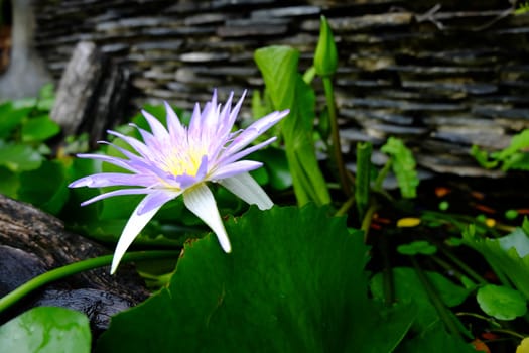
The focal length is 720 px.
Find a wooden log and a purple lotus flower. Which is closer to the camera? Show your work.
Wooden log: at (90, 93), depth: about 104.2 cm
Purple lotus flower: at (184, 166), depth: about 39.9 cm
Compare the depths: 39.9 < 104.2
Answer: purple lotus flower
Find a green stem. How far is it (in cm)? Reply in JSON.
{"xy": [336, 135], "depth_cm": 59.2}
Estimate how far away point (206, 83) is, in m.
0.94
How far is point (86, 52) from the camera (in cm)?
107.5
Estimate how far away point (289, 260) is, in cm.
38.9
